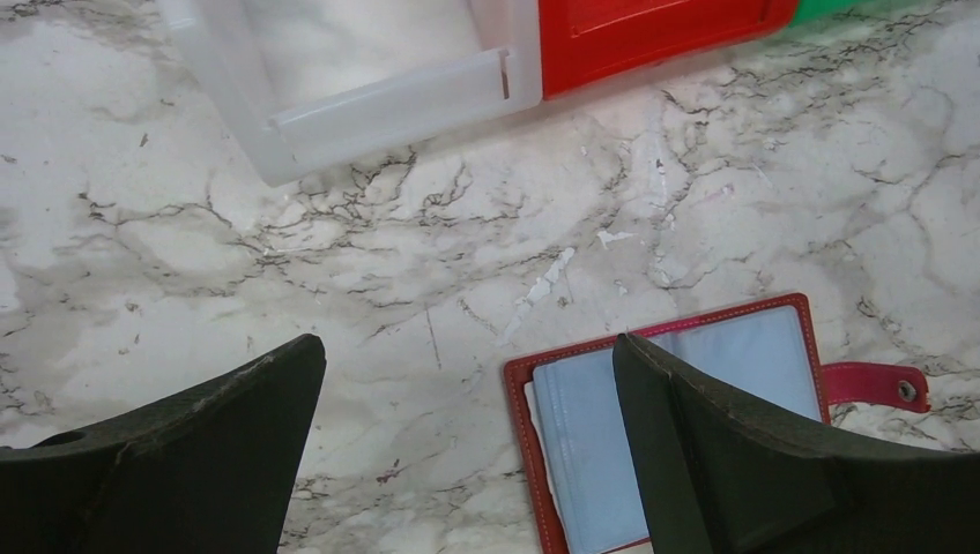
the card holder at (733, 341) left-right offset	125 mm to the right
